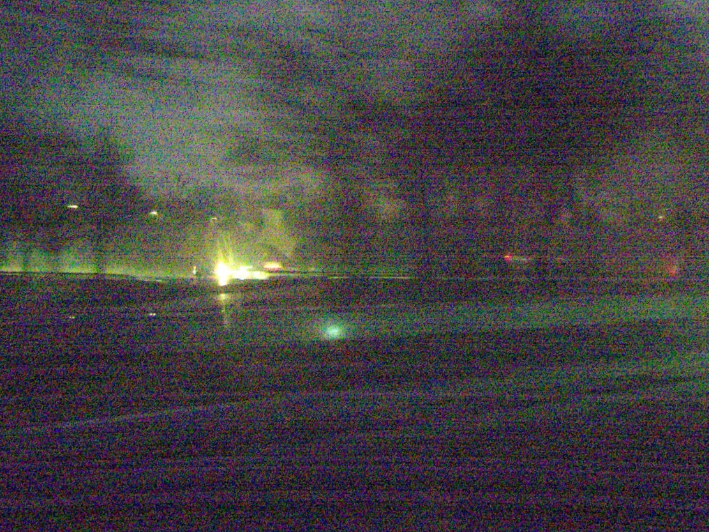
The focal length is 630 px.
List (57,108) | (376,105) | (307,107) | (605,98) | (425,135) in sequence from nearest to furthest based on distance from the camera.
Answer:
1. (57,108)
2. (605,98)
3. (425,135)
4. (376,105)
5. (307,107)

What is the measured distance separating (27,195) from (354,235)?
26.9m

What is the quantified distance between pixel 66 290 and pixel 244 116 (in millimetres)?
6264

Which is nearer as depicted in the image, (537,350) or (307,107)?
(537,350)

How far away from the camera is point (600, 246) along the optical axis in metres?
38.7

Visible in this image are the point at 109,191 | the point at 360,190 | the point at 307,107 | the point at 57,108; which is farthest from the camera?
the point at 109,191

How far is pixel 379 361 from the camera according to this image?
8473 mm

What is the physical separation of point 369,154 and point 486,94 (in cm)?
379

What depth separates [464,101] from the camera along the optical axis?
12808 millimetres

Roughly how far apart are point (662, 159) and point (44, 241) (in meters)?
36.1

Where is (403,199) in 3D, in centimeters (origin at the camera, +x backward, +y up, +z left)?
(-3156, 321, -246)

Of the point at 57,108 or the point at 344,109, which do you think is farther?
the point at 344,109

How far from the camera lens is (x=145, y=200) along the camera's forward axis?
39573 mm

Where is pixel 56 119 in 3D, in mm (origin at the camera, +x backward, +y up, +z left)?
(-7023, 1606, 3411)

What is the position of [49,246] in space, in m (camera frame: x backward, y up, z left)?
(-37.56, 1.17, 18.53)

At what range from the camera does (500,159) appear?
12.4 m

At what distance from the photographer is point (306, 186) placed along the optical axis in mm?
18933

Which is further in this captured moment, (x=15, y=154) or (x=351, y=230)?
(x=351, y=230)

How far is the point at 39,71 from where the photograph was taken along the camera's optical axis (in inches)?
325

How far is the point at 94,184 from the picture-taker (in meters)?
34.6

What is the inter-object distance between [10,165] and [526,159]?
8.31 metres

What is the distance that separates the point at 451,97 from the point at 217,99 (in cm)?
642

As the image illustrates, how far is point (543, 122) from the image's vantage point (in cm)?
1027
